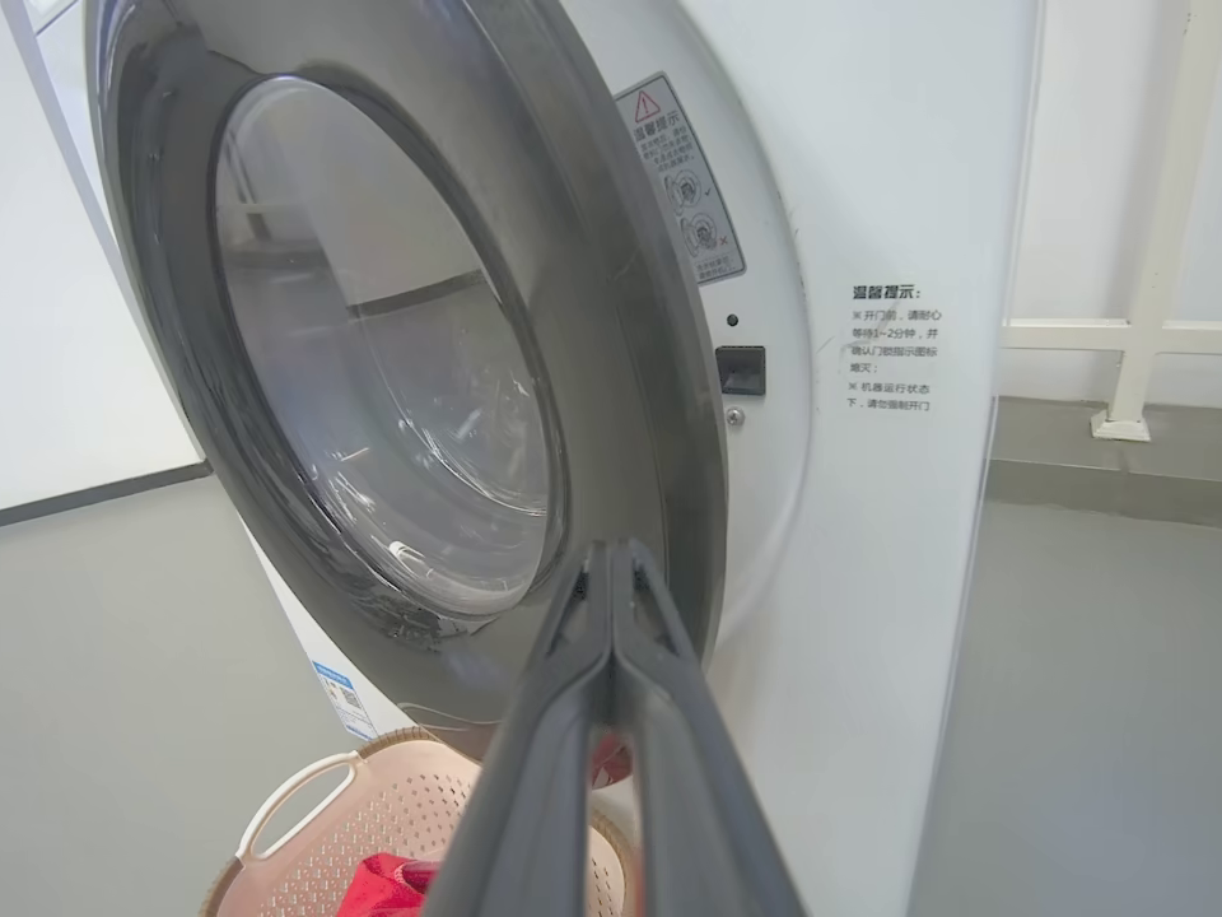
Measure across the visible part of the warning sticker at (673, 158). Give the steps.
Real size ≈ 8.0 cm
Edges: (639, 84), (727, 276)
Apparent size = √((727 − 639)² + (276 − 84)²) = 211 px
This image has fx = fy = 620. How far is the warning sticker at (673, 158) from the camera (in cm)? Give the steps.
Distance = focal length × real size / apparent size = 620 × 8.0 / 211 = 23.5 cm
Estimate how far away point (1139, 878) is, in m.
0.442
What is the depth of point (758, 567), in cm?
29.1
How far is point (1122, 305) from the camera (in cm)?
80.7
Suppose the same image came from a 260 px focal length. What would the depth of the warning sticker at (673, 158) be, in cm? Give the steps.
Distance = focal length × real size / apparent size = 260 × 8.0 / 211 = 9.9 cm
